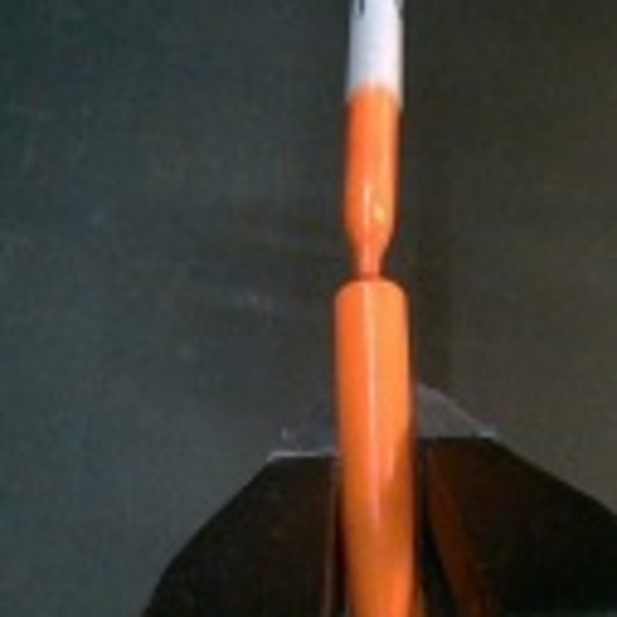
From this vantage point, how far off is the point at 2,128? Answer in mm. No need to be exact.
Answer:
289
distance camera the point at 255,449
Answer in mm. No need to be exact.
Answer:
272
Depth estimate for the point at 26,196, please. Answer in mm. No need to be exact.
Answer:
283
